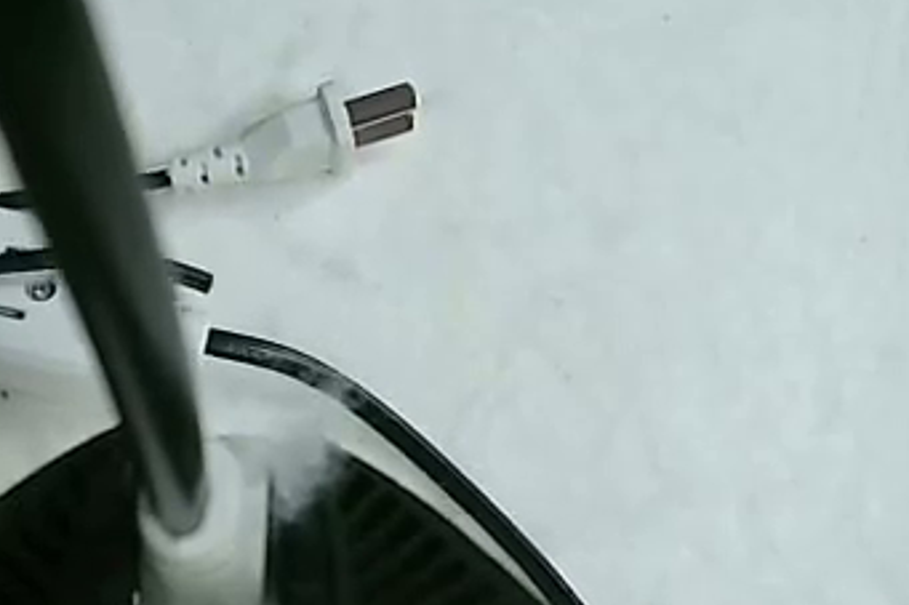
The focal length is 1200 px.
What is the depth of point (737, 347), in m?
0.25
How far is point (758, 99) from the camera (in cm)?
27.1
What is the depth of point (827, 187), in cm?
26.4
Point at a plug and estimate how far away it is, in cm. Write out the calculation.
Location: (203, 595)
Edge pixels: (139, 561), (267, 561)
Size in pixels = 267 - 139 = 128 px
Real size ≈ 1.2 cm
Distance = focal length · real size / size in pixels = 1200 · 1.2 / 128 = 11.2 cm
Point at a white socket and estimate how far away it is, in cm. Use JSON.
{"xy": [3, 323], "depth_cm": 21.3}
